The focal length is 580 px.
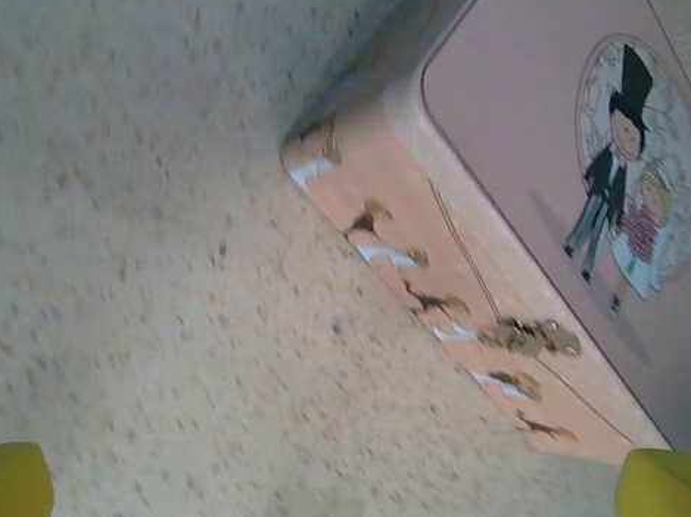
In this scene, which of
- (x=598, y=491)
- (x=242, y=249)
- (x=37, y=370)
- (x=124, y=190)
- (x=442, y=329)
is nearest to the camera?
(x=37, y=370)

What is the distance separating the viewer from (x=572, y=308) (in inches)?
8.74

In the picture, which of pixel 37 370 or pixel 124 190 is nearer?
pixel 37 370

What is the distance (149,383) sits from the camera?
20.5cm

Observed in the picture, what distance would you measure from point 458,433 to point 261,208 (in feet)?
0.52

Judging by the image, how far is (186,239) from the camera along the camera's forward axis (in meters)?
0.22

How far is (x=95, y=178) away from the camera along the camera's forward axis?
7.92 inches

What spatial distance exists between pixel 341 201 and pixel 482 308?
7.6 centimetres

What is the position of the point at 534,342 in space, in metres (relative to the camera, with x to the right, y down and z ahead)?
(0.080, 0.036, 0.245)

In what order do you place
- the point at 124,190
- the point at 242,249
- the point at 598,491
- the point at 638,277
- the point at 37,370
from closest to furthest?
1. the point at 37,370
2. the point at 124,190
3. the point at 242,249
4. the point at 638,277
5. the point at 598,491

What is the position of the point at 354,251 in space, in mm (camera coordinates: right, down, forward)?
(4, -3, 270)

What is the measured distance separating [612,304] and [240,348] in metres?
0.15

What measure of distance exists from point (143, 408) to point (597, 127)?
0.21 meters

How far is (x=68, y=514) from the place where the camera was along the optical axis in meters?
0.18

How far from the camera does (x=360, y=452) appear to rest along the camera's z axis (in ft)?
0.85

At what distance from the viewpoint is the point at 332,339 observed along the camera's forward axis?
25.7 centimetres

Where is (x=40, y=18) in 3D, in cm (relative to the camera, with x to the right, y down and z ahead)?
(-10.7, -8.4, 19.6)

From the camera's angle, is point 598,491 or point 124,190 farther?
point 598,491

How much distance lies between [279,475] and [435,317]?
103 mm

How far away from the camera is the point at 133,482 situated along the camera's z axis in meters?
0.20

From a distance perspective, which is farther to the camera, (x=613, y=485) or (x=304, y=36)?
(x=613, y=485)

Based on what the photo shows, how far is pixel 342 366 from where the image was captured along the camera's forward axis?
258mm

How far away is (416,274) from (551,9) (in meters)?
0.12
